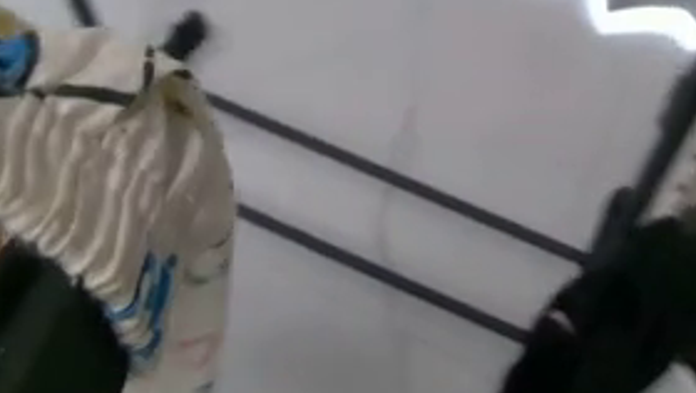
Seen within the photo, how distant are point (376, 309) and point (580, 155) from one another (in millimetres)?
395

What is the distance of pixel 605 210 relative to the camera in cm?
116.1

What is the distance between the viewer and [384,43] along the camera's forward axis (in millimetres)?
1292

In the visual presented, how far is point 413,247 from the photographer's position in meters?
1.144

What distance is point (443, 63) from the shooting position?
4.178 feet

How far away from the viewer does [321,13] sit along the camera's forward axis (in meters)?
1.318

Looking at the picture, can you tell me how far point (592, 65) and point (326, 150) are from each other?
444mm

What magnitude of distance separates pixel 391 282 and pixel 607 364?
549 millimetres

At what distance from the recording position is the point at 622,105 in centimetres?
121.7

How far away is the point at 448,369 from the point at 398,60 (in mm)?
497

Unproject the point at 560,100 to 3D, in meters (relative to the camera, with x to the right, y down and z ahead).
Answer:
(0.336, -0.151, 1.233)

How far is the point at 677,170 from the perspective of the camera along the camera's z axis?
67.9cm

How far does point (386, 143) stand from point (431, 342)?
1.026 feet

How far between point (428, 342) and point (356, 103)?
391 mm

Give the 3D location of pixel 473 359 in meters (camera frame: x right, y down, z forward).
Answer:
(0.170, 0.216, 1.068)

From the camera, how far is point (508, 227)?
1.148 m

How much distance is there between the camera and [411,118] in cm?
123.4

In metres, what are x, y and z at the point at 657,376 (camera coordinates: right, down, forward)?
(0.229, 0.133, 0.577)
